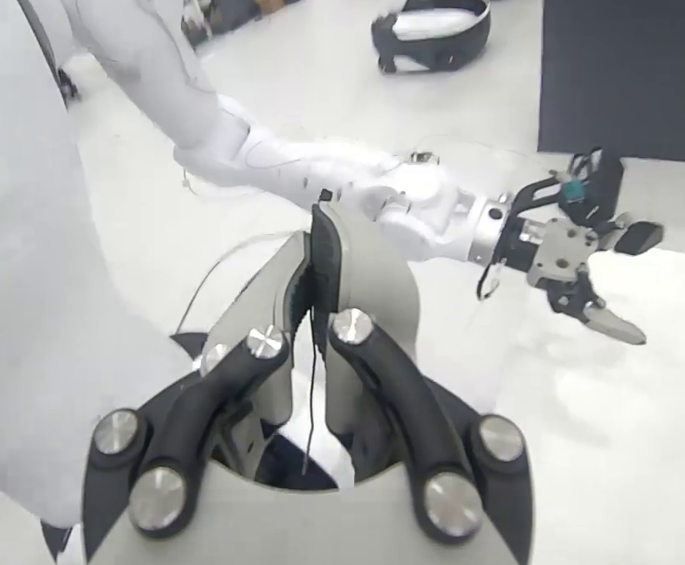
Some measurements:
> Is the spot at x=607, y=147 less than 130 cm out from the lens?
No.
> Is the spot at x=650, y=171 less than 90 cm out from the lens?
No.
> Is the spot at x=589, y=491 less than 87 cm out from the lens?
Yes.
